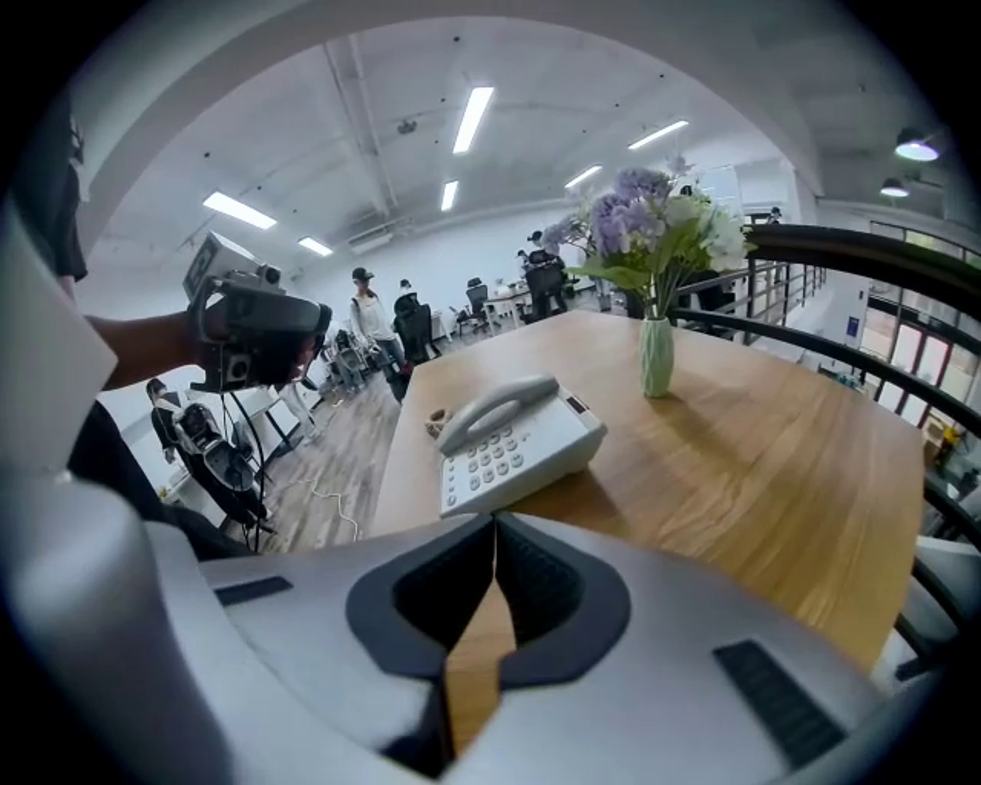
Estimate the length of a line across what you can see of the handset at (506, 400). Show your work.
Actual size ≈ 19.0 cm
Endpoints: (437, 443), (549, 374)
Size in the image = √((549 - 437)² + (443 - 374)²) = 132 px
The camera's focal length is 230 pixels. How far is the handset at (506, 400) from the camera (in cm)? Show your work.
Distance = focal length × actual size / size in the image = 230 × 19.0 / 132 = 33.1 cm
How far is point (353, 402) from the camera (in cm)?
359.0
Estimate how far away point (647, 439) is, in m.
0.27
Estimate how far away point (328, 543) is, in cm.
113.6
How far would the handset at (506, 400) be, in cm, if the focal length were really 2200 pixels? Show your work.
Distance = focal length × actual size / size in the image = 2200 × 19.0 / 132 = 316.7 cm
